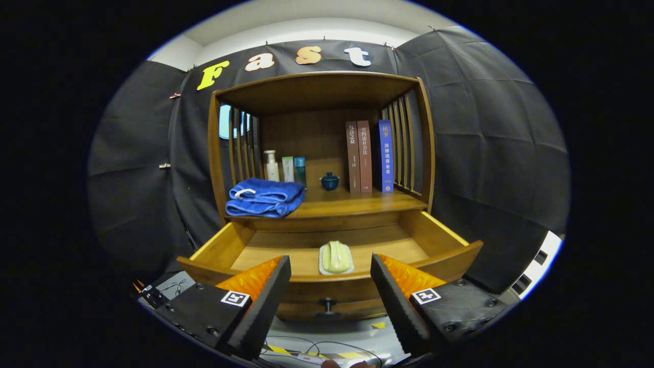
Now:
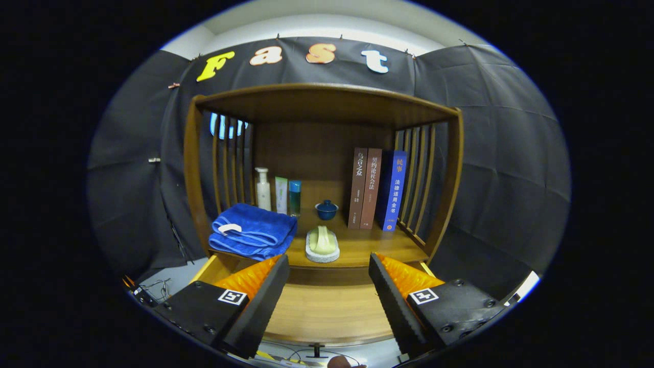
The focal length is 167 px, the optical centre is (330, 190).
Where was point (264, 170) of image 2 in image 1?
[272, 152]
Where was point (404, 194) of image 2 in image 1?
[396, 159]
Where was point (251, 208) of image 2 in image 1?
[263, 181]
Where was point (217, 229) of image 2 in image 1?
[234, 195]
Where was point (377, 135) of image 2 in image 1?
[366, 115]
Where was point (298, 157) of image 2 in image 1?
[300, 141]
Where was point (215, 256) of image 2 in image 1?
[230, 224]
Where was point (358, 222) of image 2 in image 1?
[358, 186]
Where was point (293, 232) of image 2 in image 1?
[301, 196]
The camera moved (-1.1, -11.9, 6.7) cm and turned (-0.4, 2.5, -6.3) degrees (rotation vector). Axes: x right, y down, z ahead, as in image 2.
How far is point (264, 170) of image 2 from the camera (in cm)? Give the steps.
In image 1: (272, 152)
Lens distortion: too large to triangulate
Estimated depth ≈ 49.3 cm
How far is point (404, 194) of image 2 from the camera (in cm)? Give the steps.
In image 1: (396, 159)
Lens distortion: too large to triangulate
Estimated depth ≈ 49.1 cm
